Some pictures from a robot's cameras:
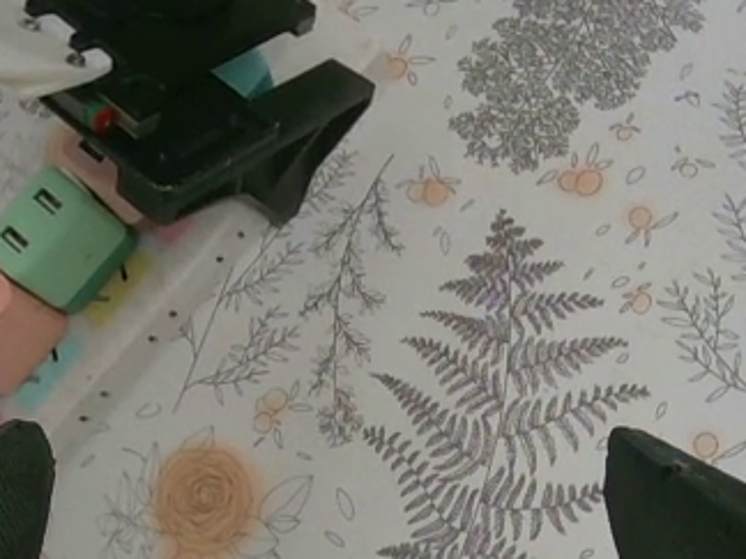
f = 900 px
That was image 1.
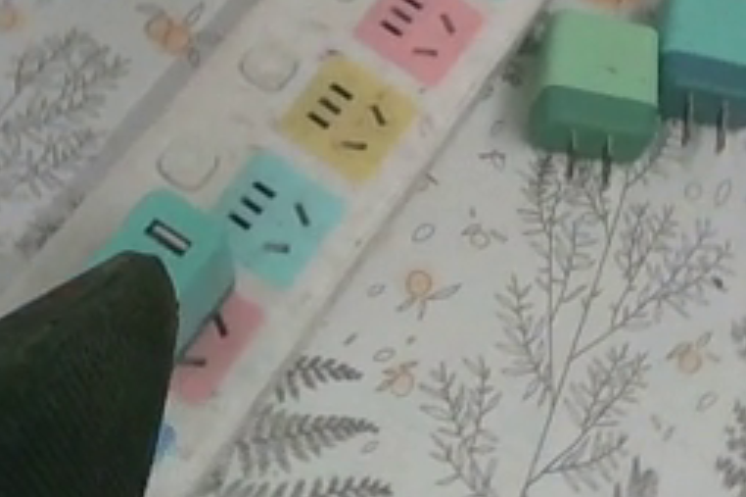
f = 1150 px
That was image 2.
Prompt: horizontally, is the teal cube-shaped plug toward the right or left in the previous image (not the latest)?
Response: left

